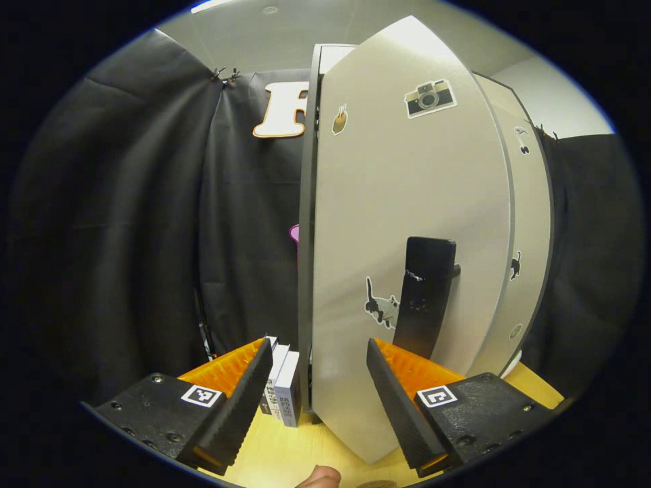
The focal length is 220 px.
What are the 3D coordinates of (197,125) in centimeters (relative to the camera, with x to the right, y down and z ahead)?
(-44.1, -47.3, 54.6)

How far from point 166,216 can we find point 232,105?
56.9cm

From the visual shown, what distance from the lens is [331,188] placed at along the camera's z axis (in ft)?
0.89

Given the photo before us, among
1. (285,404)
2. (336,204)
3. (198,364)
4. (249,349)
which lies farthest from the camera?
(198,364)

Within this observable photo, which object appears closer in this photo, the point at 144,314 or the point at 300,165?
the point at 144,314

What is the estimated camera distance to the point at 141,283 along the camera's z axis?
396 mm

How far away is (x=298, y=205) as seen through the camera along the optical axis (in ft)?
2.25

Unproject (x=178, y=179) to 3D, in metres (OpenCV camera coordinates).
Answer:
(-0.443, -0.223, 0.520)

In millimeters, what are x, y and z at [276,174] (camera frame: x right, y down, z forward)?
(-162, -262, 672)

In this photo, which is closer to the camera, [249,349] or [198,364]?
[249,349]

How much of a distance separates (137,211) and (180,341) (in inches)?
17.99

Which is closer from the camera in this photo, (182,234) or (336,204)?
(336,204)

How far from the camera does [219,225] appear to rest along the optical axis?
0.67 meters

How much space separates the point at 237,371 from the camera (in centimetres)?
8.7

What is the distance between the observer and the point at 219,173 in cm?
65.6

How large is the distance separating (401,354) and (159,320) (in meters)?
0.63

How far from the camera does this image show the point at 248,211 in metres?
0.69

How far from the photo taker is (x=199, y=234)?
2.092ft

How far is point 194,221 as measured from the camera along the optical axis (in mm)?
615

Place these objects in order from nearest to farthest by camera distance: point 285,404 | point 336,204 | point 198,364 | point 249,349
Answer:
1. point 249,349
2. point 336,204
3. point 285,404
4. point 198,364

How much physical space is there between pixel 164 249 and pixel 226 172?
1.210ft

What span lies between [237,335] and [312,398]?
478 millimetres

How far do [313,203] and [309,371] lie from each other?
342mm
